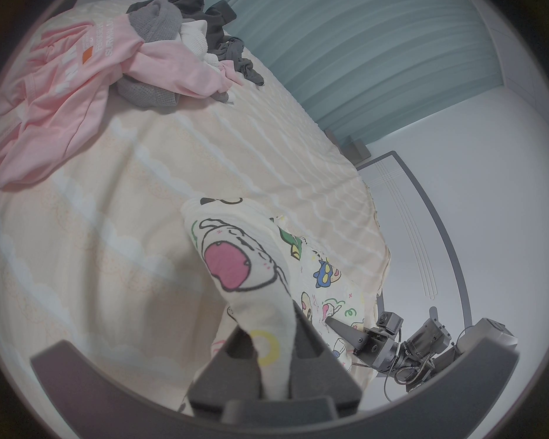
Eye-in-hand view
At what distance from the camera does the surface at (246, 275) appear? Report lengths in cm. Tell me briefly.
Close to 6.2 centimetres.
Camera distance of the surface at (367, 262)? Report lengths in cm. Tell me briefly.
Somewhere near 43.9 centimetres.
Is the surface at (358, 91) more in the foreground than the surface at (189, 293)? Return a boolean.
False
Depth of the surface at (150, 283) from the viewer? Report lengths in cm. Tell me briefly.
About 8.9 centimetres from the camera.
